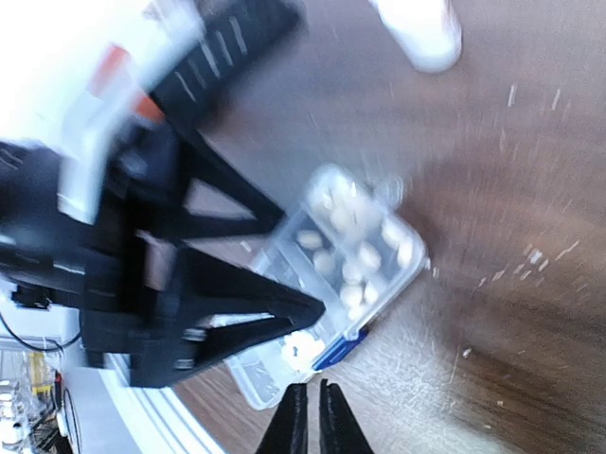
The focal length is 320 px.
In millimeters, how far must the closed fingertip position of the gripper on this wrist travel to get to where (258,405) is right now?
107

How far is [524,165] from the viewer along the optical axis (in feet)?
0.372

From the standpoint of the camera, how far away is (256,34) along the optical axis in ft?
0.239

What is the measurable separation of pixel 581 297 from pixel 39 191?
20.3cm

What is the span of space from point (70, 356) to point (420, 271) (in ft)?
2.280

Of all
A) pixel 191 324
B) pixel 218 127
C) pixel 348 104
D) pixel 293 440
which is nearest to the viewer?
pixel 293 440

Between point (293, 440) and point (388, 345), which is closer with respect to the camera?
point (293, 440)

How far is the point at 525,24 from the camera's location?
4.49 inches

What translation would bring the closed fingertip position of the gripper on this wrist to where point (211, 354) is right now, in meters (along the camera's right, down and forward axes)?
(-0.040, -0.002, 0.027)

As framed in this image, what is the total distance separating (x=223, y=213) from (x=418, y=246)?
0.141 meters

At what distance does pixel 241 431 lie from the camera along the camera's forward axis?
0.609 ft

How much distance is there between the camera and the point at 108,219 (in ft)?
0.315

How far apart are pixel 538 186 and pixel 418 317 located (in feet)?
0.252

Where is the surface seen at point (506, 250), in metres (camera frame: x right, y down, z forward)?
(0.081, 0.010, 0.114)

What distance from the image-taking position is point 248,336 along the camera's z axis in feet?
0.418

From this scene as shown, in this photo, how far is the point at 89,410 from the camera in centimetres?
40.3

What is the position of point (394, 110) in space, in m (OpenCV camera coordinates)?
(0.045, -0.060, 0.156)

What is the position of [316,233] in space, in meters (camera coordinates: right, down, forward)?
(0.005, 0.004, 0.165)

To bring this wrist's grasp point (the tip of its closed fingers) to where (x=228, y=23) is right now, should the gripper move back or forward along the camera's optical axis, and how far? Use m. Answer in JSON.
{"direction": "back", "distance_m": 0.023}

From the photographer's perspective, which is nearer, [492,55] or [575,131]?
[575,131]

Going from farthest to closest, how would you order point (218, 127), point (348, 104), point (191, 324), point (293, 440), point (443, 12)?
point (218, 127) → point (348, 104) → point (443, 12) → point (191, 324) → point (293, 440)

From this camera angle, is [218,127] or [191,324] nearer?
[191,324]

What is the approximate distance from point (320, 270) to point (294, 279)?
1.8 centimetres

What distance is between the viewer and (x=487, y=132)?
0.410ft

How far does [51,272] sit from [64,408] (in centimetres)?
81.4

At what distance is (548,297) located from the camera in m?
0.100

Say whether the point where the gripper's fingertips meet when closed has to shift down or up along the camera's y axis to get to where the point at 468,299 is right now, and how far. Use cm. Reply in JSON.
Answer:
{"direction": "up", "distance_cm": 2.3}
